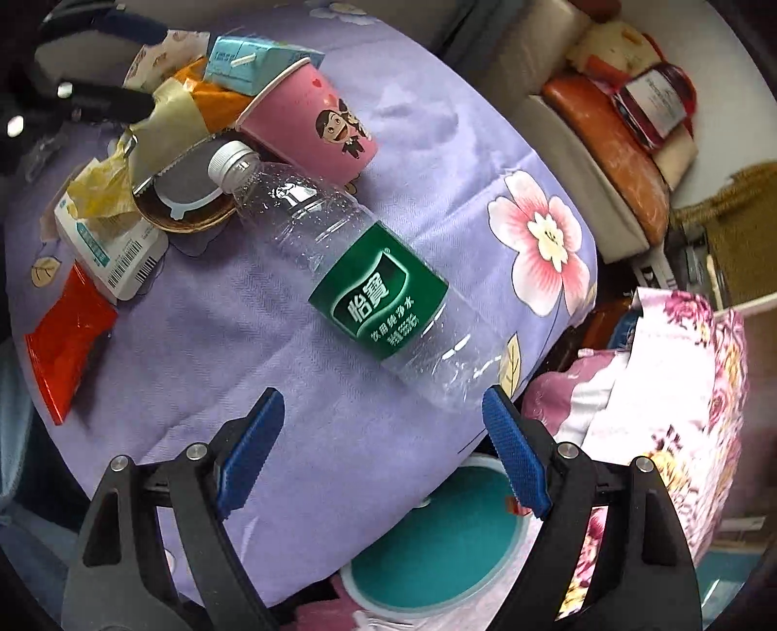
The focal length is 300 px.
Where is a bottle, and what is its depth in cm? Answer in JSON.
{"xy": [360, 274], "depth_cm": 14.5}
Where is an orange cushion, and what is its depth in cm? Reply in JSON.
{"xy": [578, 101], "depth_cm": 58.9}
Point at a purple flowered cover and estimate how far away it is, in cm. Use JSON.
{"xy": [219, 329], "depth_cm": 17.7}
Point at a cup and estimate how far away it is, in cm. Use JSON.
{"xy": [297, 117], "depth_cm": 14.4}
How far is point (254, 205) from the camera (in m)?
0.15
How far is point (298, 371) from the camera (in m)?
0.19
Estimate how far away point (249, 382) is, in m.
0.18
